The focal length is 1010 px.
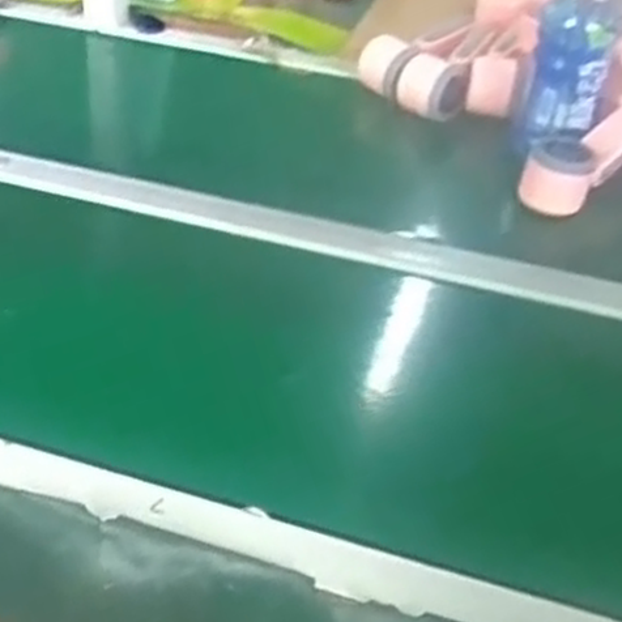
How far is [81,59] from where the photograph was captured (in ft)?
3.972

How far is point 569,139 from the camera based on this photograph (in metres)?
0.967

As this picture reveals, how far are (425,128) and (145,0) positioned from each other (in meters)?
0.388

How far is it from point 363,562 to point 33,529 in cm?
19.7

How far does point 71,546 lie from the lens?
1.862ft

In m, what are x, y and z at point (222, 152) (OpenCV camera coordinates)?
(-0.110, -0.192, 1.245)

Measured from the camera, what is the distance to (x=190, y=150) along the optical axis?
1.269m

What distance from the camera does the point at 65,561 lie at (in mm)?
561

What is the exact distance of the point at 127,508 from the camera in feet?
2.039

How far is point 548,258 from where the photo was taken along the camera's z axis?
99.4 centimetres

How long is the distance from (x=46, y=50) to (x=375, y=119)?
41.6 centimetres

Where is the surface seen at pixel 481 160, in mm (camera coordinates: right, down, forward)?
(174, -155, 1094)

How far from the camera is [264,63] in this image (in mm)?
1162

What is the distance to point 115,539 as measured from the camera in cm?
57.5

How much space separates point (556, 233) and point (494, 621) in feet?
1.606

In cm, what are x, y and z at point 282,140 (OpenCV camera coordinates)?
(-3.5, -19.6, 119.5)
